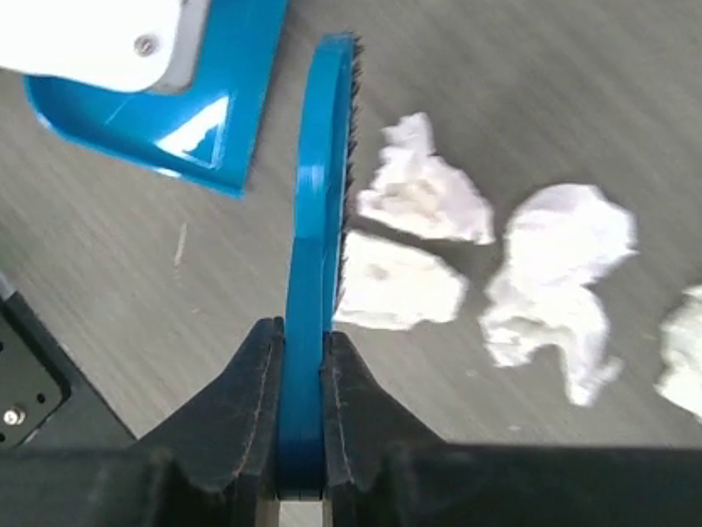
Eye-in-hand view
- Say whether point (509,400) sits closer to the lens than point (259,361) does. Reply YES or NO.
- NO.
- What distance is point (373,193) from the camera at?
- 327 millimeters.
- Compute the depth of point (36,89) in camera coordinates.
- 305 millimeters.
- What's the camera depth reading for point (168,277)?
- 361 millimeters.
- Determine whether point (501,96) or point (88,212) is closer to the camera.
- Point (501,96).
- Estimate, in the real 3D scene, the distance from point (501,96) to point (36,89).
- 222 millimeters.
